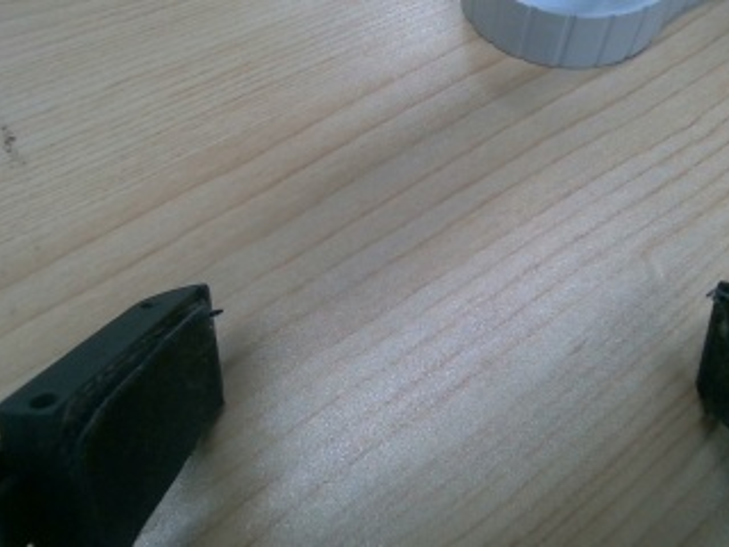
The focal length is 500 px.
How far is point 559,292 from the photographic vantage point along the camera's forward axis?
101 mm

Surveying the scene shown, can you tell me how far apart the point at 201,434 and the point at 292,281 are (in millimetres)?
35

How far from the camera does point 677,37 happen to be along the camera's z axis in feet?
0.432

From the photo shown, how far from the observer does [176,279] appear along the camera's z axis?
0.111m

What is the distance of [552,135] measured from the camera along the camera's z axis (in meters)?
0.120

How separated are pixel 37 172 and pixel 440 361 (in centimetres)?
10.9

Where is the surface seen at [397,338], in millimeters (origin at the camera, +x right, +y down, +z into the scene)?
(7, 13, 100)

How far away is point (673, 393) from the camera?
90 mm

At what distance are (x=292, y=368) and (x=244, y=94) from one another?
7.7cm

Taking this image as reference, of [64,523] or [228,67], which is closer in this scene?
[64,523]

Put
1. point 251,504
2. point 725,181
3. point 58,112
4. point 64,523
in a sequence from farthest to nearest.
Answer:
point 58,112
point 725,181
point 251,504
point 64,523

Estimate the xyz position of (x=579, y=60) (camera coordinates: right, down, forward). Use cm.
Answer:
(5.8, -5.7, 12.7)

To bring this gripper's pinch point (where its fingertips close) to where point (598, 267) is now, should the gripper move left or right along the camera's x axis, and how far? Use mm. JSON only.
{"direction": "right", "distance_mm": 31}

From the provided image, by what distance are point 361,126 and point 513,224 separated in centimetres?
4.7

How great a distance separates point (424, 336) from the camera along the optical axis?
0.328 ft

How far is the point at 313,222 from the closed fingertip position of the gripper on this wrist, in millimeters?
36

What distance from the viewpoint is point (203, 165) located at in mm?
125

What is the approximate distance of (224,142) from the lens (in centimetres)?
12.8

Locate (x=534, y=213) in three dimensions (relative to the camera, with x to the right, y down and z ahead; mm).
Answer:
(39, -14, 111)

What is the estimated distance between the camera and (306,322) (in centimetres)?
10.4

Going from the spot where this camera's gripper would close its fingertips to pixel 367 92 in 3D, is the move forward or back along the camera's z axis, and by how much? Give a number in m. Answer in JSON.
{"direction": "forward", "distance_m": 0.019}

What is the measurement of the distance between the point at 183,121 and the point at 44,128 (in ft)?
0.119

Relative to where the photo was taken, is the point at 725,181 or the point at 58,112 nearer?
the point at 725,181

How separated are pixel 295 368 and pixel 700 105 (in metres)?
0.120

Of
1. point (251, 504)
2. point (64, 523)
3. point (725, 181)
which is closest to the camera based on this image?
point (64, 523)

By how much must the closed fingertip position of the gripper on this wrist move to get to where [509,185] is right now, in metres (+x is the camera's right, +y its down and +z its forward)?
(0.015, -0.028, 0.002)
